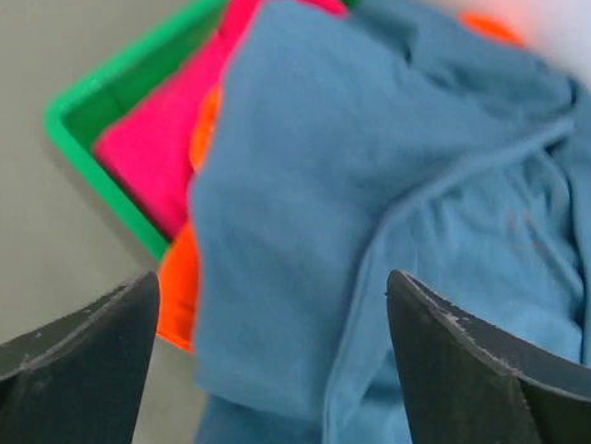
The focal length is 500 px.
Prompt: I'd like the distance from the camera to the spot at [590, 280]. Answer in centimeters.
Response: Approximately 23.8 cm

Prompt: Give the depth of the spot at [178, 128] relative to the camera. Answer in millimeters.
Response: Approximately 298 mm

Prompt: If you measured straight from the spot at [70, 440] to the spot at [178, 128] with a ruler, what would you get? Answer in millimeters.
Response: Approximately 236 mm

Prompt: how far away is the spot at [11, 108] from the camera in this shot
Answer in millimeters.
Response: Approximately 354 mm

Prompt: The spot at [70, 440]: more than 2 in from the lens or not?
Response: Yes

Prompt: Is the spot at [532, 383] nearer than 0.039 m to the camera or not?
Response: No

